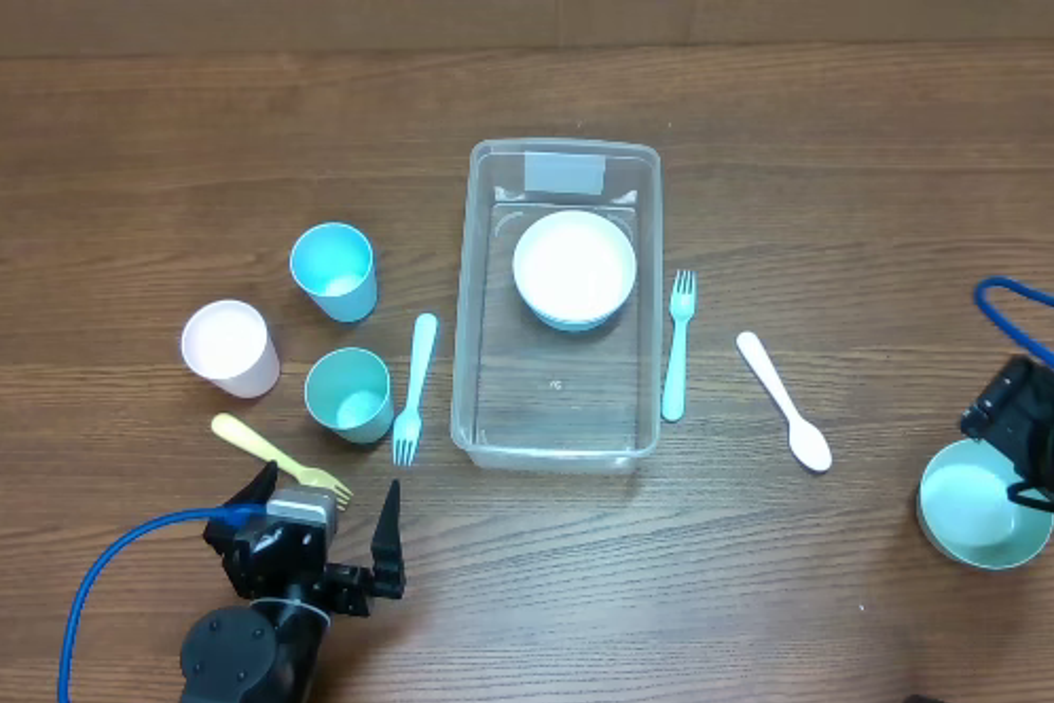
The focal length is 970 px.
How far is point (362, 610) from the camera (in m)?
0.723
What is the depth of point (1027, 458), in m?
0.667
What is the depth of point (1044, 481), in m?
0.666
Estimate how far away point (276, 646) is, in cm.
58.2
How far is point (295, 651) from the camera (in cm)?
65.9
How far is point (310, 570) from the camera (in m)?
0.683
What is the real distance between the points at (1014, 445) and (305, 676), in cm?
51.4
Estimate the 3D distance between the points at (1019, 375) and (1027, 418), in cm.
3.6
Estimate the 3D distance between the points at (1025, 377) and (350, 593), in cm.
50.0
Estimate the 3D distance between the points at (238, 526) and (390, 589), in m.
0.122
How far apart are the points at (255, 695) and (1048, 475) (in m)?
0.530
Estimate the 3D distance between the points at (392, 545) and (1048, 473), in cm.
45.2
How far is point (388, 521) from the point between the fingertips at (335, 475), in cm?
7.7
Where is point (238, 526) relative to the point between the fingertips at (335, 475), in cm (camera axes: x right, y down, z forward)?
-6.0, 3.2, -5.4
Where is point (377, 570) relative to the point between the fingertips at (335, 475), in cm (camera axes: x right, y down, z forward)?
4.4, 6.4, -5.6
